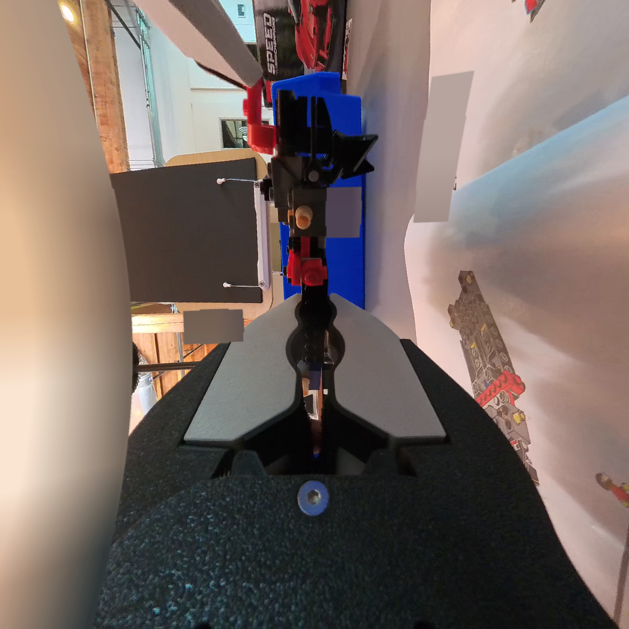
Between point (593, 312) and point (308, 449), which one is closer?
point (593, 312)

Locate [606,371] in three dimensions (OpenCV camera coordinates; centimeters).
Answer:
(7.7, 1.5, 6.9)

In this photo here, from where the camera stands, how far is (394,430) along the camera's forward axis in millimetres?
65

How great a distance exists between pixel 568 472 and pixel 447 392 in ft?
0.160

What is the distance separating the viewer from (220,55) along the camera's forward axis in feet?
0.241

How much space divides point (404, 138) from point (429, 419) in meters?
0.213

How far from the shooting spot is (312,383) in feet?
0.458

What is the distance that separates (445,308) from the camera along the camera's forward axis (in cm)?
14.3

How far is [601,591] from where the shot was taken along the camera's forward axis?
0.240ft

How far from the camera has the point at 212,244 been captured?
56.0 centimetres

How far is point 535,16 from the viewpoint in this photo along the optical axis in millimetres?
88

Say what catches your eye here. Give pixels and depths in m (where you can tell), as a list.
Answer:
- instruction booklet [493,368]: 0.111 m
- ceiling lamp [67,12]

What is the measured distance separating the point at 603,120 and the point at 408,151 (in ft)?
0.474

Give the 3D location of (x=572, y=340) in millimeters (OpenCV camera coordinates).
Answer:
(76, 8, 78)

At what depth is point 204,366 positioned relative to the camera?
0.085 meters

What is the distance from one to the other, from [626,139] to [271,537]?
11.8cm

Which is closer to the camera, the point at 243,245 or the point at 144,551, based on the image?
the point at 144,551

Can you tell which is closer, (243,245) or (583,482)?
(583,482)
